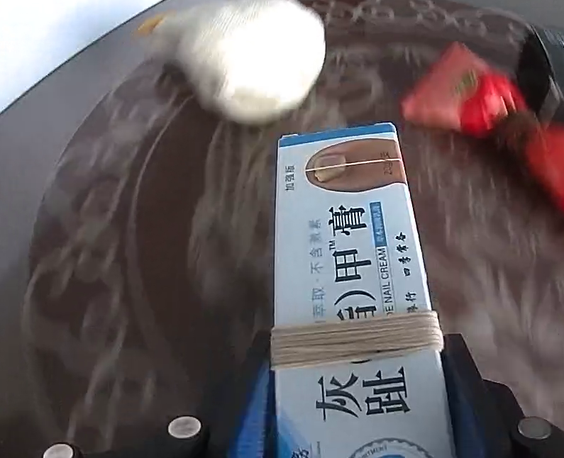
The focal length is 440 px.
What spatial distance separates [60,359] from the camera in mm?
141

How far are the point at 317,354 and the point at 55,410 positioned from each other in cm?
10.0

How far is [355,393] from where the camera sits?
0.096 metres

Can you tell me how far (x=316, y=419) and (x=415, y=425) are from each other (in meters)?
0.023

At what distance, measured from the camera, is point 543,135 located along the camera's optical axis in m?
0.145

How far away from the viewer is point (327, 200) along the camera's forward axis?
13.1cm

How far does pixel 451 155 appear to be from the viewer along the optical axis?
0.546 feet

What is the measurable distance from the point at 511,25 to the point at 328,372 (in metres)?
0.244

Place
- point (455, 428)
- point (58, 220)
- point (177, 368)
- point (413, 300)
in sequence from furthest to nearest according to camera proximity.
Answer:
point (58, 220) > point (177, 368) > point (413, 300) > point (455, 428)

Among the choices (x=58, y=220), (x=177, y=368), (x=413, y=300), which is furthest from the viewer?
(x=58, y=220)

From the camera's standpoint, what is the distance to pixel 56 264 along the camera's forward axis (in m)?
0.164

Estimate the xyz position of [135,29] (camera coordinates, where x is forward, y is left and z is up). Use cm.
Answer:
(26.4, 10.5, 13.4)

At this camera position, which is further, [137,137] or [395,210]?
[137,137]

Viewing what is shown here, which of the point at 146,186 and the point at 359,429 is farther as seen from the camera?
the point at 146,186

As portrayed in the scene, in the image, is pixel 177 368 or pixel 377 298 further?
pixel 177 368

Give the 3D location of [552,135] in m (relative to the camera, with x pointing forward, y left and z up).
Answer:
(0.142, -0.103, 0.037)

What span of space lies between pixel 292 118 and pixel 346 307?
10.7 centimetres

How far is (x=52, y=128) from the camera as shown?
8.53 inches

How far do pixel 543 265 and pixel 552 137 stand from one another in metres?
0.052

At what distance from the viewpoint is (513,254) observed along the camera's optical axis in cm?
13.7

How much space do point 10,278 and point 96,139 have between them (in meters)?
0.081

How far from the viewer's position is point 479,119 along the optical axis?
0.164 m

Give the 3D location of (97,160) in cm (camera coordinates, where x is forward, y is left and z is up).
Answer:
(19.5, 9.0, 3.2)
